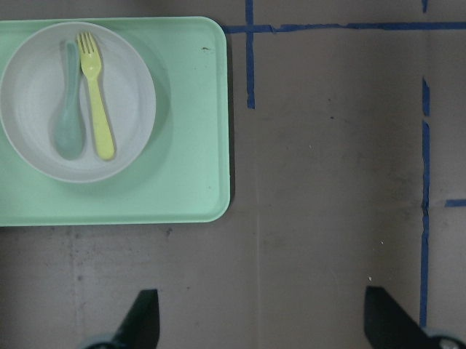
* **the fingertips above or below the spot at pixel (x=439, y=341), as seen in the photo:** above
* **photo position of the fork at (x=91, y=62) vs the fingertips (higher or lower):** higher
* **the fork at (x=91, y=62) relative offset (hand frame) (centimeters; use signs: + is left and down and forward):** (20.0, -17.5, 29.4)
